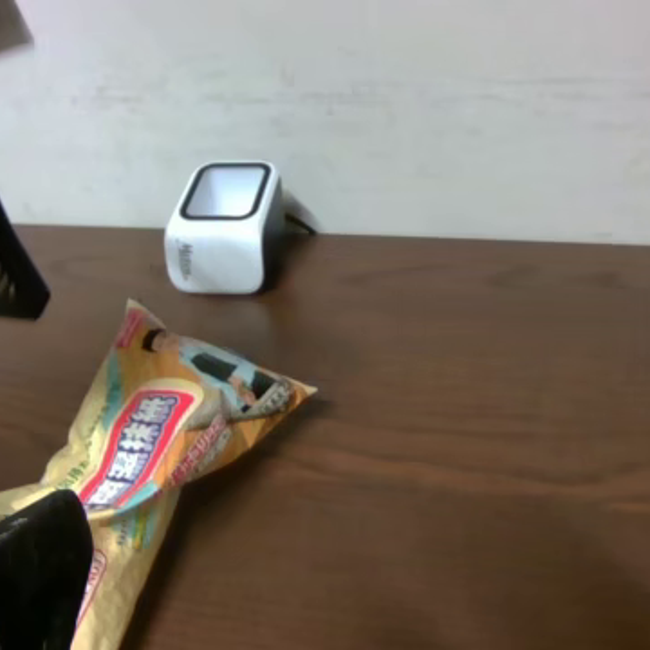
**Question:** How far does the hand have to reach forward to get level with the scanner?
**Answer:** 402 millimetres

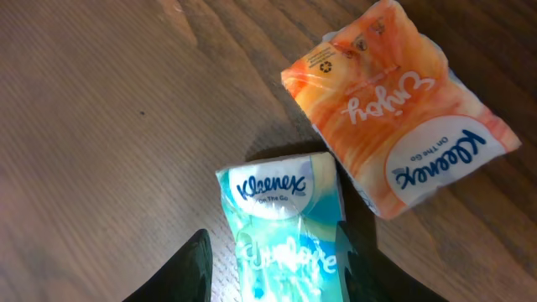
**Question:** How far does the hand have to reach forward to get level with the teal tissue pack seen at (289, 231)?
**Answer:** 17 millimetres

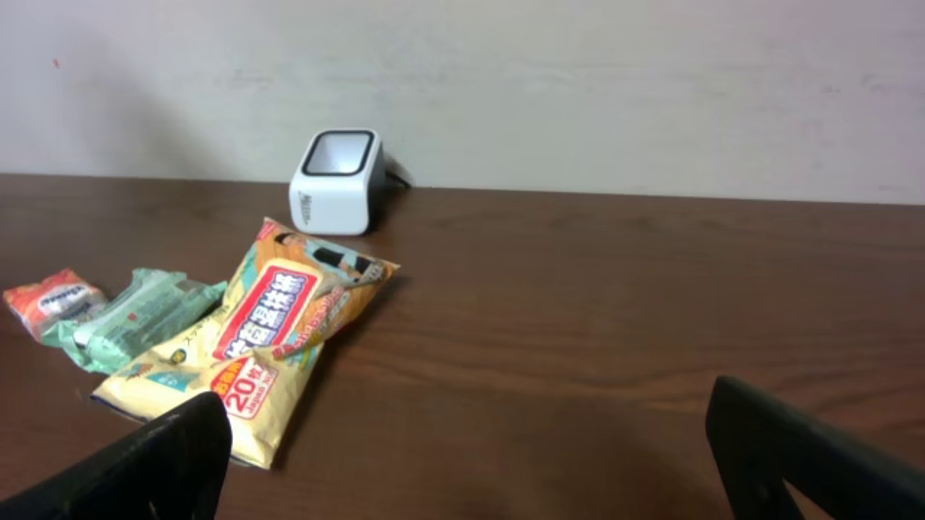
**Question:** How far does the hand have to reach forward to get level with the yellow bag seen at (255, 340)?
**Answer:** 187 millimetres

